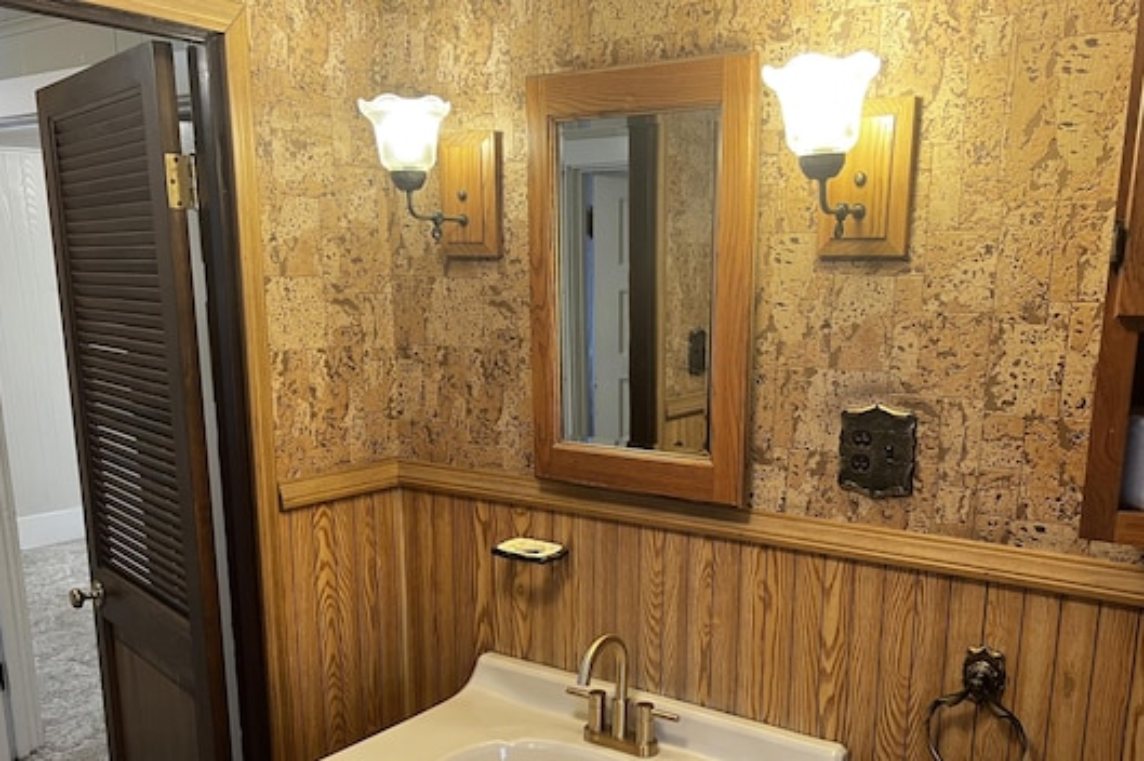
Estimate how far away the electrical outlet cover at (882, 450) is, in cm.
159.4
